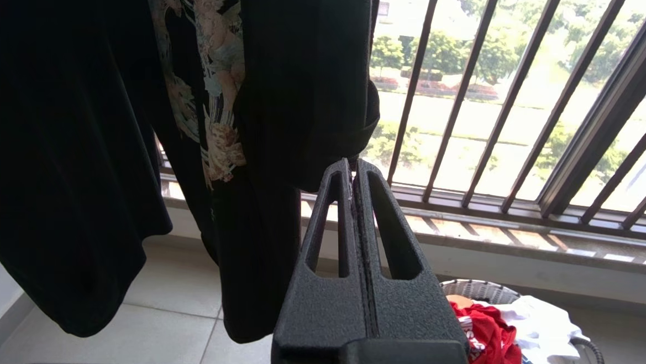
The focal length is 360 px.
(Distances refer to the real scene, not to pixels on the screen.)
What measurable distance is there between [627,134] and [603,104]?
0.129 meters

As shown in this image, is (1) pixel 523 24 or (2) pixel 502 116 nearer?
(1) pixel 523 24

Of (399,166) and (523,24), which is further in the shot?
(399,166)

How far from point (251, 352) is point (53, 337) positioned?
599 mm

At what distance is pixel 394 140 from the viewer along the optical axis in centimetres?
106.4

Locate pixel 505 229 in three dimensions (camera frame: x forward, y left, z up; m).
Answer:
(1.150, -0.583, -0.153)

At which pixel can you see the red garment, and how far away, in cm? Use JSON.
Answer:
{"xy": [485, 331], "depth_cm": 72.3}

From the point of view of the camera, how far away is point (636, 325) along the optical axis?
3.987 feet

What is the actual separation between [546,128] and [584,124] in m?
0.119

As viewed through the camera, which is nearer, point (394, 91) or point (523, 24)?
point (523, 24)

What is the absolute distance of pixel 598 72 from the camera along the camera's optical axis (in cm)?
88.1

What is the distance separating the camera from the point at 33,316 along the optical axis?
3.623 ft

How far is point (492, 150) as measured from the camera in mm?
1014

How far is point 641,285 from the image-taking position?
3.756 feet

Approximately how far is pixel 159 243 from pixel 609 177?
1485mm

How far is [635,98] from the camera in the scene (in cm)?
89.2

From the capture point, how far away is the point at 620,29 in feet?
2.664

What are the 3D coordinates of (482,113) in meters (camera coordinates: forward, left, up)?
(0.974, -0.429, 0.186)
